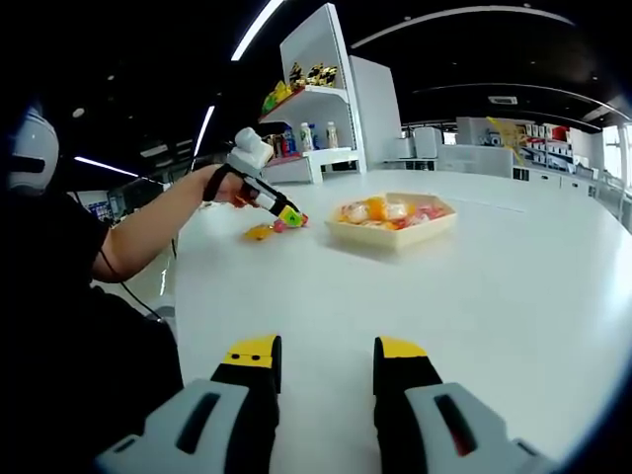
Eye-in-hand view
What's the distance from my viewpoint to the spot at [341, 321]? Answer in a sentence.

The spot at [341, 321] lies at roughly 15.7 centimeters from the camera.

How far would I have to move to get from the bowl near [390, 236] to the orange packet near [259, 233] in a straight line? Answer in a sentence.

The segment joining the bowl near [390, 236] and the orange packet near [259, 233] has a length of 22.9 centimeters.

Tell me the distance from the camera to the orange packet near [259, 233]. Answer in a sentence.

The range from the camera to the orange packet near [259, 233] is 36.0 centimeters.

